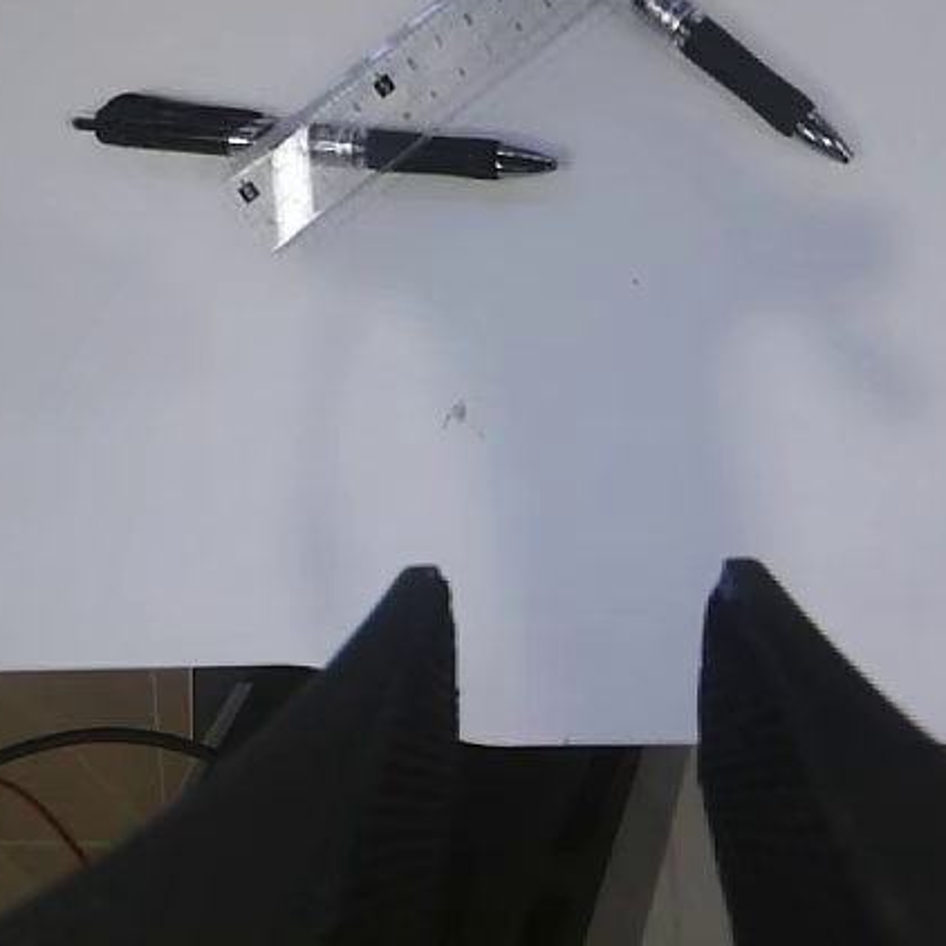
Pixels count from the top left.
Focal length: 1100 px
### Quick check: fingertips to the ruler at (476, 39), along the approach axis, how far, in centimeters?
21.5cm

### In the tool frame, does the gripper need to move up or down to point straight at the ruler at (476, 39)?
Up

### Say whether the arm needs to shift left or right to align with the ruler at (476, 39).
Left

